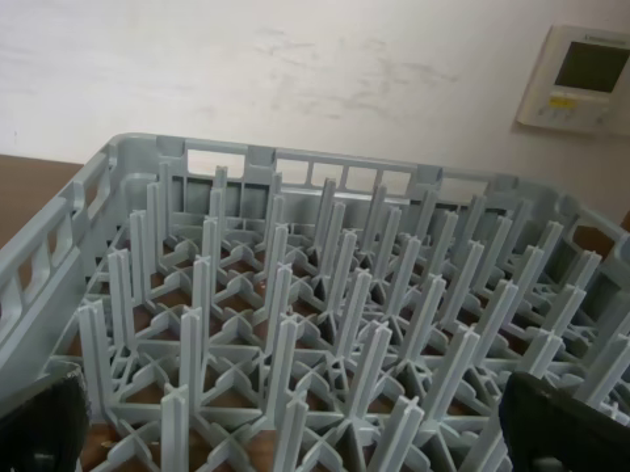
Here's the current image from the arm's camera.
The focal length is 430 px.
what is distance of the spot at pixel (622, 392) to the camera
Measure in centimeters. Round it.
The depth is 35 centimeters.
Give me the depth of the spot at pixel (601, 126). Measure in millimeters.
The spot at pixel (601, 126) sits about 624 millimeters away.
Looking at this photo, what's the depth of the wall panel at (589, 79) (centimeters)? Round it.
Approximately 59 centimeters.
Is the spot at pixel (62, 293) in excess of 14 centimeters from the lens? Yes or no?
Yes
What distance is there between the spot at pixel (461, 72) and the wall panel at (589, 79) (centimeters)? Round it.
roughly 18 centimeters
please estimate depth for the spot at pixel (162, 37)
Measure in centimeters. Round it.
52 centimeters from the camera.
